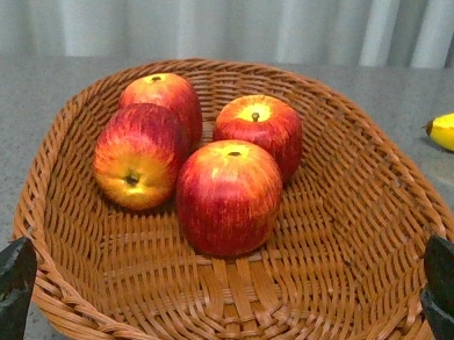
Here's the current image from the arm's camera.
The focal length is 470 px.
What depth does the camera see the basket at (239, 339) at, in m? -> 0.244 m
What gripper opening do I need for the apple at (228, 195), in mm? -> 63 mm
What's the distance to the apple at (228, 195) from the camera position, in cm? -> 27.0 cm
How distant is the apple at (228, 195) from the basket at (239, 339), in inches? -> 3.1 in
